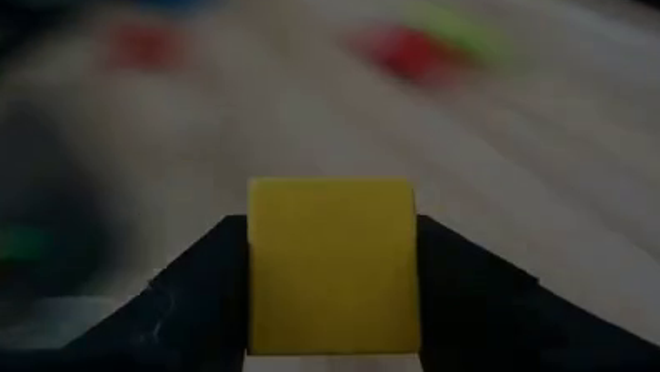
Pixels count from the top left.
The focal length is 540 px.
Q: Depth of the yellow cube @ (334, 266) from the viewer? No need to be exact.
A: Roughly 9 cm
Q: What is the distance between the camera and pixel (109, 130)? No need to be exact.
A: Roughly 45 cm
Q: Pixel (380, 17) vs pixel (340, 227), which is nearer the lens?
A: Pixel (340, 227)
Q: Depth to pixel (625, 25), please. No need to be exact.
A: Roughly 33 cm
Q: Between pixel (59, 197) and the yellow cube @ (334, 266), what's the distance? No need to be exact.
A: Roughly 39 cm
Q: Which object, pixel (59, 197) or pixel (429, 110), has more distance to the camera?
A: Pixel (59, 197)
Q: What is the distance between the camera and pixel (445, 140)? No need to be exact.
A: Roughly 32 cm
